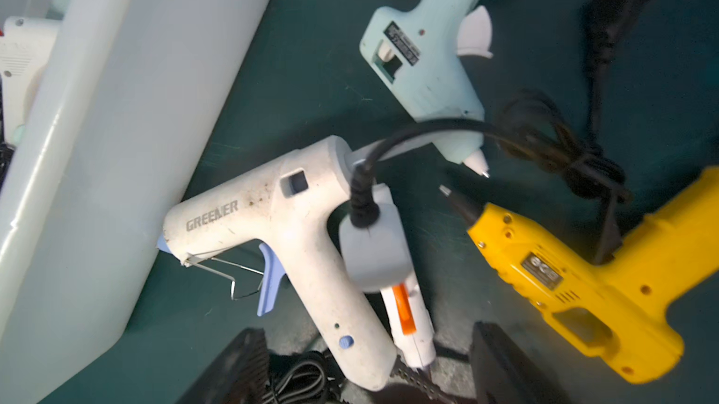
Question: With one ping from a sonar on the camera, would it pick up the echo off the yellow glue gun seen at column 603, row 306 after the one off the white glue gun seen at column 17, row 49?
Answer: no

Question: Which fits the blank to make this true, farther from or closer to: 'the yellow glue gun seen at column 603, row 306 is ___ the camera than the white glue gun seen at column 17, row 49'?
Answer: closer to

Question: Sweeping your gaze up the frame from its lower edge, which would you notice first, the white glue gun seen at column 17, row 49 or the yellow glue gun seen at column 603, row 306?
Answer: the yellow glue gun

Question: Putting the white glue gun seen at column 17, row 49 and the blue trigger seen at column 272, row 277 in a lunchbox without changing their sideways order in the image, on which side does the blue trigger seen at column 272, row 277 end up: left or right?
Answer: right

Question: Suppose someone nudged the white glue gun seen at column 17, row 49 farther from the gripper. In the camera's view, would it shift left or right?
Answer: left

